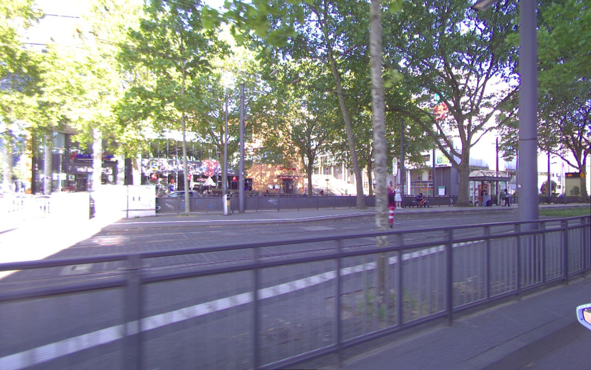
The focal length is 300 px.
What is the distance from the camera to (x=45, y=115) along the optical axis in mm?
27037

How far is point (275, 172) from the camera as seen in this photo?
60553 millimetres

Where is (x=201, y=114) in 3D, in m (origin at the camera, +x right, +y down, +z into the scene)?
(-5.29, -3.83, 16.69)

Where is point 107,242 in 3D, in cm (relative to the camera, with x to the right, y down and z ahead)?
(-503, 140, 801)

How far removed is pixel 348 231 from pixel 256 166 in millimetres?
51960

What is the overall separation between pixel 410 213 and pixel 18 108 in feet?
91.3

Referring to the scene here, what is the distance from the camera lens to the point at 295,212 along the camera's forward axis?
16.0 meters

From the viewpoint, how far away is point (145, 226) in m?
10.9

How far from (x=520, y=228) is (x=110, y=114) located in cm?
1488

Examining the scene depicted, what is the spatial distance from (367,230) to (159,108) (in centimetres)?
1071

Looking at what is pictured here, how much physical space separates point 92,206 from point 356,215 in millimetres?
12265

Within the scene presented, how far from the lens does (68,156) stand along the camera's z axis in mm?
48353

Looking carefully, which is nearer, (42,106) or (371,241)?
(371,241)

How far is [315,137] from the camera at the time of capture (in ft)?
140

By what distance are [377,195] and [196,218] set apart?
1141 centimetres

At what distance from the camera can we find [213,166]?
6009 centimetres

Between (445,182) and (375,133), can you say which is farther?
(445,182)

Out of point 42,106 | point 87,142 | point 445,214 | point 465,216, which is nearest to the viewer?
point 465,216

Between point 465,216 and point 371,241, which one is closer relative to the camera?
point 371,241

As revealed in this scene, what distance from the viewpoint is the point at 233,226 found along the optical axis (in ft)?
38.1

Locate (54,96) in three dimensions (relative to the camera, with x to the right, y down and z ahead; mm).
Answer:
(-18161, -6516, 22620)

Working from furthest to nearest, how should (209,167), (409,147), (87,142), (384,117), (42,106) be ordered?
(209,167) > (409,147) > (87,142) > (42,106) > (384,117)

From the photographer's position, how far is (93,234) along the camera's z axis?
940 cm
